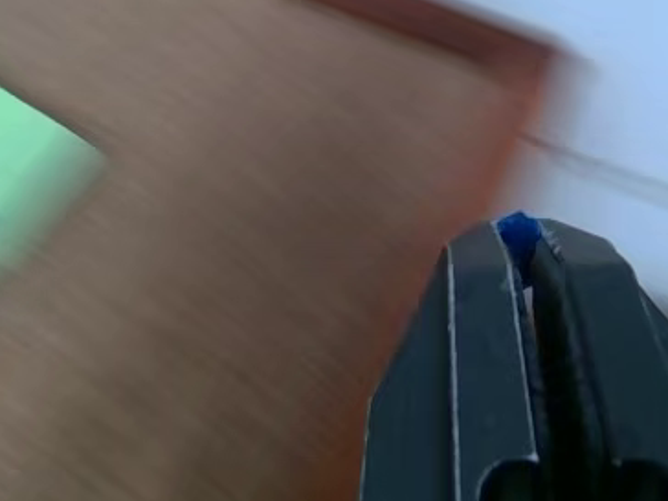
What is the distance between the blue pushpin at column 514, row 233 and the point at column 222, row 329, measured point to point?
0.09 m
how far away is the point at column 68, row 167 from the camera in this shot
0.18 m
farther from camera: the point at column 483, row 133 or the blue pushpin at column 514, row 233?
the point at column 483, row 133
Do you think the point at column 483, row 329 or the point at column 89, row 410 is closer to the camera?
the point at column 483, row 329
What's the depth of the point at column 19, row 125 in this frame?
0.19 m
Measure how far the point at column 483, row 133 and the point at column 89, row 410 are from each other.
0.12 m
Estimate the real-world distance between the point at column 19, row 125 and the point at column 90, row 367.
0.07 m
